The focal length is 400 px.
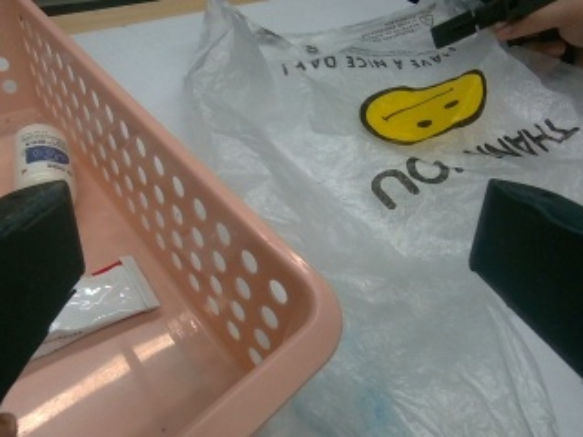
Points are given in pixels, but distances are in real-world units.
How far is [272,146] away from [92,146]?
5.06 inches

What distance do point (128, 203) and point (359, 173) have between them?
0.163 meters

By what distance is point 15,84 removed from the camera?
257mm

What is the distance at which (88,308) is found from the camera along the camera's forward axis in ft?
0.567

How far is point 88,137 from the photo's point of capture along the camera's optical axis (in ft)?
0.703

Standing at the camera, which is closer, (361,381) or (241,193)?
(361,381)

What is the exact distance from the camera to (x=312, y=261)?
23.0 centimetres

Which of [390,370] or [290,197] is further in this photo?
[290,197]

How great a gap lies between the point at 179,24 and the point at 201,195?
352mm

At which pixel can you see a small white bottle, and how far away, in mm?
[42,159], 201 mm

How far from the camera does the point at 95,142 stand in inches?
8.22

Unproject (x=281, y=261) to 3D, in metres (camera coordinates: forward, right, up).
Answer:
(0.123, -0.003, -0.013)

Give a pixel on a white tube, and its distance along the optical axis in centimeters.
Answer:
(97, 301), 17.6 centimeters

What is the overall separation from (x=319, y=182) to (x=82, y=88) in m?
0.157

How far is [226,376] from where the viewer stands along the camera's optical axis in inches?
6.82

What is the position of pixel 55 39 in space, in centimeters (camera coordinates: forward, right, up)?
(19.6, -12.4, 9.4)

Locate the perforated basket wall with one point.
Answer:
(217,264)

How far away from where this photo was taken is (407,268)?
0.239m

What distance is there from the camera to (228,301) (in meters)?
0.159

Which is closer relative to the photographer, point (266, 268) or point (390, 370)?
point (266, 268)
